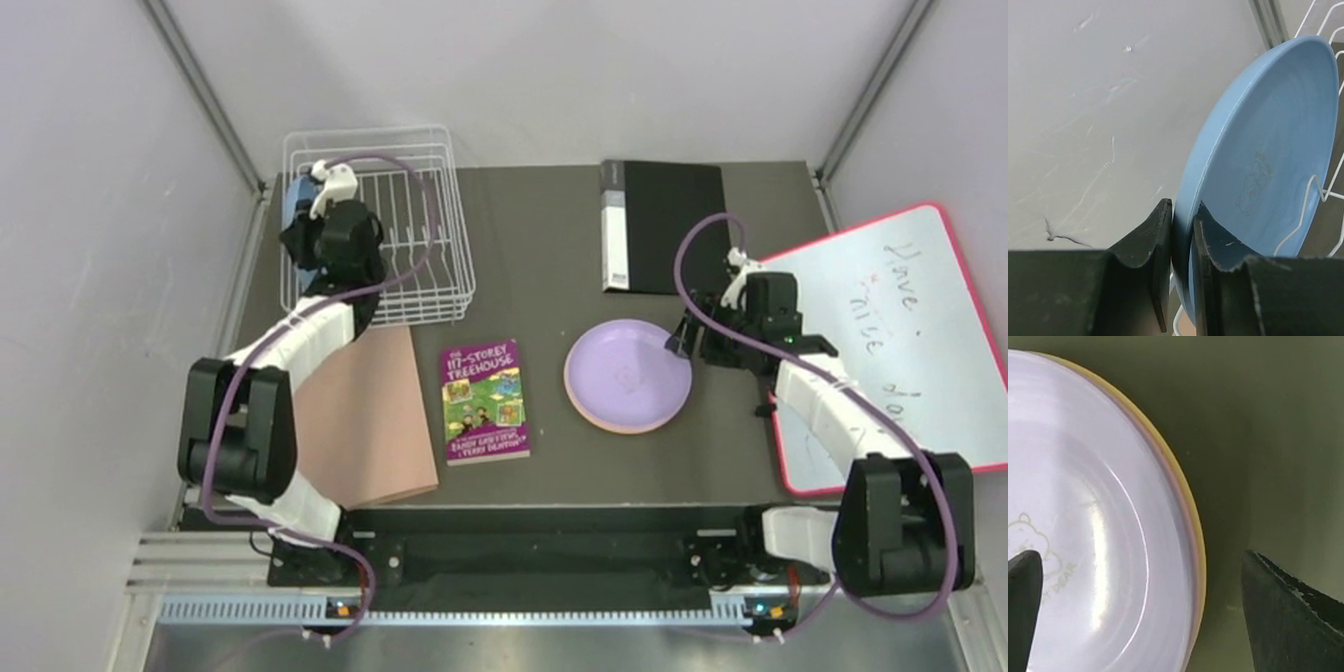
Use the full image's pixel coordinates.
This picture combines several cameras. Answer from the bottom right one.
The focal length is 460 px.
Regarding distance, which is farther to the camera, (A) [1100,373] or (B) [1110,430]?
(A) [1100,373]

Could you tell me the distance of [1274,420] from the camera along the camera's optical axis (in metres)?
0.20

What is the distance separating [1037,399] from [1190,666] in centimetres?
15.2

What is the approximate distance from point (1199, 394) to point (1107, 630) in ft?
0.39

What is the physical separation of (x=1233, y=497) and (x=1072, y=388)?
0.09 meters

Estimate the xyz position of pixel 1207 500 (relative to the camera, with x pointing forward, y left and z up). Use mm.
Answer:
(215, -15, 2)

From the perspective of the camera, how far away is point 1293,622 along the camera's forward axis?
98mm

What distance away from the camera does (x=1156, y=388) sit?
214mm

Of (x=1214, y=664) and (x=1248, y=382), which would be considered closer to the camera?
(x=1248, y=382)

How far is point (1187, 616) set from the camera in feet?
0.59

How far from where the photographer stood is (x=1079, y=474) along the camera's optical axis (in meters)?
0.21

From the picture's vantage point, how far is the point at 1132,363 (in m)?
0.22

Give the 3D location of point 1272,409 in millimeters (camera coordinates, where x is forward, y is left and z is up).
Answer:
(199, -42, 41)

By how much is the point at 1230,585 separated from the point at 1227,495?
0.04 m

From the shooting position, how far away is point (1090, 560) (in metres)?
0.22

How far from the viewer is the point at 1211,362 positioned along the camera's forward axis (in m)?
0.20

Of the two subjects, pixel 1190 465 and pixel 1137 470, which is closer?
pixel 1137 470
